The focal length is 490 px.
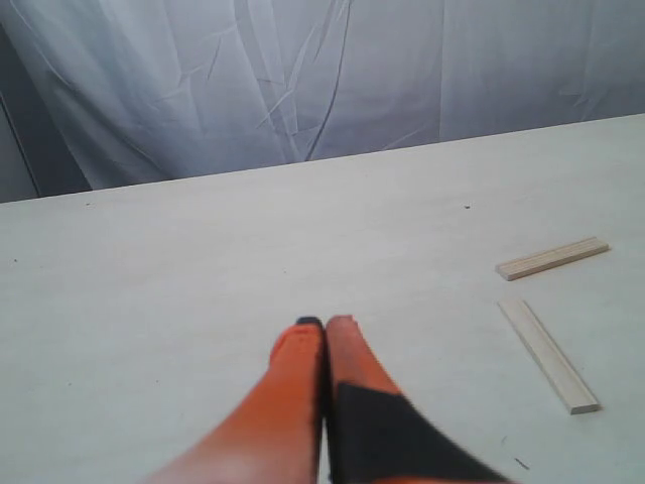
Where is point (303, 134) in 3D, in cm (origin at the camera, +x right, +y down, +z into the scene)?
(-2.9, -14.2, 82.8)

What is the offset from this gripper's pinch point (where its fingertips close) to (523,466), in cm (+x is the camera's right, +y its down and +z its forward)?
(11.4, 10.9, 16.6)

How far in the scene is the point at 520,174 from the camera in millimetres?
615

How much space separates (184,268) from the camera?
1.603 ft

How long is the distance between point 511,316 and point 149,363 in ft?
0.93

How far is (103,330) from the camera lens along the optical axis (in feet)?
1.37

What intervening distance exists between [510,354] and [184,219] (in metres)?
0.38

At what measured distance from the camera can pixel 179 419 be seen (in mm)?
333

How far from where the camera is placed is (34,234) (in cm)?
57.4

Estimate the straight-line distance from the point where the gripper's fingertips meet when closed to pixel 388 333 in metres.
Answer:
0.28

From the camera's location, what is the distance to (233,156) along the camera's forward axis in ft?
2.74

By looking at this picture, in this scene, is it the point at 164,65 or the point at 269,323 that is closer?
the point at 269,323

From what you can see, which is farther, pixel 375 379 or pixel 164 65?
pixel 164 65

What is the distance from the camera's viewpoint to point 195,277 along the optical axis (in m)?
0.47

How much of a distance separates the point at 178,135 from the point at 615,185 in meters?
0.63

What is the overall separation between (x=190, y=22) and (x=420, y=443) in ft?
2.46

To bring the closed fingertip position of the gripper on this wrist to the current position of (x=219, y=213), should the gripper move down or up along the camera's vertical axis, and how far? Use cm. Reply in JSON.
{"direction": "up", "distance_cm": 3.9}

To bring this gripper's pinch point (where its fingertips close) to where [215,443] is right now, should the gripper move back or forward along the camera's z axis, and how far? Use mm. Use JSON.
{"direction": "back", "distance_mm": 52}

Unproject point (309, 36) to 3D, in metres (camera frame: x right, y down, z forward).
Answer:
(-0.017, -0.274, 0.747)

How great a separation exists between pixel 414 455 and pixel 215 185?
615 millimetres

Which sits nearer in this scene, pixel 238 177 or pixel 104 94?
pixel 238 177

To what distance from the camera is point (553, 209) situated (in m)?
0.54

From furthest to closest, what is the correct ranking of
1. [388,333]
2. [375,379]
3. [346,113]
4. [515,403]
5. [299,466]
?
1. [346,113]
2. [388,333]
3. [515,403]
4. [375,379]
5. [299,466]

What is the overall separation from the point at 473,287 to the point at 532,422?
0.14m

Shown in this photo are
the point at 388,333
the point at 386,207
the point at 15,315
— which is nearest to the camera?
the point at 388,333

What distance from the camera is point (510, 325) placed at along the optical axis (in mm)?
386

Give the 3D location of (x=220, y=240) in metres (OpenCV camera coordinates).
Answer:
(-0.108, 0.022, 0.530)
